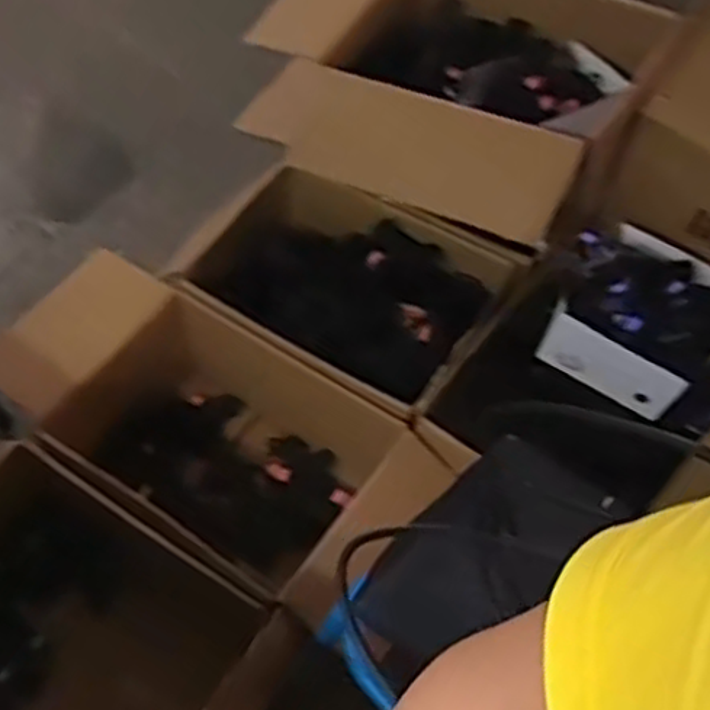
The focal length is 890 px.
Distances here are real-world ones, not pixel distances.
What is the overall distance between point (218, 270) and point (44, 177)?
1.771ft

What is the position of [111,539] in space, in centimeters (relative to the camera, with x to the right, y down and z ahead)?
(-35.2, 26.6, 123.2)

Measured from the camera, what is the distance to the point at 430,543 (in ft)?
2.589

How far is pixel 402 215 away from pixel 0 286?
81.4 cm

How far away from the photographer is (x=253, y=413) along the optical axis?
56.94 inches

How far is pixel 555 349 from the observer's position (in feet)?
3.966

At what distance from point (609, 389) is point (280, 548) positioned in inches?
20.95

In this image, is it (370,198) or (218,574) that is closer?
(218,574)

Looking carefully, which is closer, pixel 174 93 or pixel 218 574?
pixel 218 574

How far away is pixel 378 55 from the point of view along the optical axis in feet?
4.822

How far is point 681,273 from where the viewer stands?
50.30 inches

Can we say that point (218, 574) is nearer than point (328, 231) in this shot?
Yes

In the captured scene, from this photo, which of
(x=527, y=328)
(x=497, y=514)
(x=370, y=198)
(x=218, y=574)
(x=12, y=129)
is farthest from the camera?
(x=12, y=129)

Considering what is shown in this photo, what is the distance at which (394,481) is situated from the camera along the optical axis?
4.064 ft

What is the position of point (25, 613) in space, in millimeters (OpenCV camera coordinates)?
(-466, 365, 1185)

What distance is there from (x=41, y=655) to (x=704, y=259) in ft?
3.602

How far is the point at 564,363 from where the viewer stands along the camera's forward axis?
1222 mm

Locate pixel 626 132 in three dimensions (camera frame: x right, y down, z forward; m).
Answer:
(0.362, -0.298, 1.311)

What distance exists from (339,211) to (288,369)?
29.8cm

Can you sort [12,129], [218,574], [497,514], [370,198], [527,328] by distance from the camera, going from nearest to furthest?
[497,514] < [218,574] < [527,328] < [370,198] < [12,129]

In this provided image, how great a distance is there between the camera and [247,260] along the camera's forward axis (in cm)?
137.7

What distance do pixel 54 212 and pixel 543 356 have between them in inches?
38.76

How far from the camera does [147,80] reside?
2020 mm
